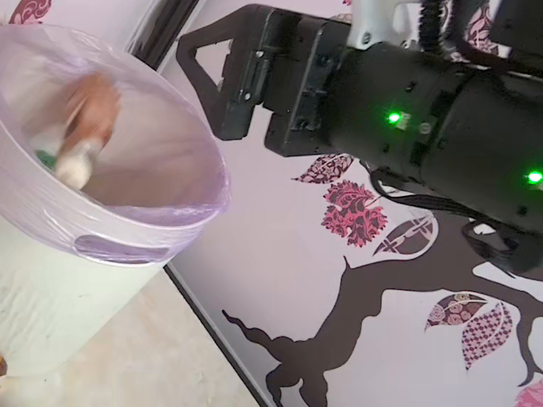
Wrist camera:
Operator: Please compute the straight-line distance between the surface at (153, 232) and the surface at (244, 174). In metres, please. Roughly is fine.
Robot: 0.41
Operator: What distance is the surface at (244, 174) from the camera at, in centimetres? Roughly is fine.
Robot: 78
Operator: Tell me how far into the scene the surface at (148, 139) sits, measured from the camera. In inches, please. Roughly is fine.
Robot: 22
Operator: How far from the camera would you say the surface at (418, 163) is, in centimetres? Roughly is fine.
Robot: 25
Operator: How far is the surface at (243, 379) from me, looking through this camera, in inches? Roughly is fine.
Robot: 31
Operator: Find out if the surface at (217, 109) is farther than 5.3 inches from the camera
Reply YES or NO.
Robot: YES
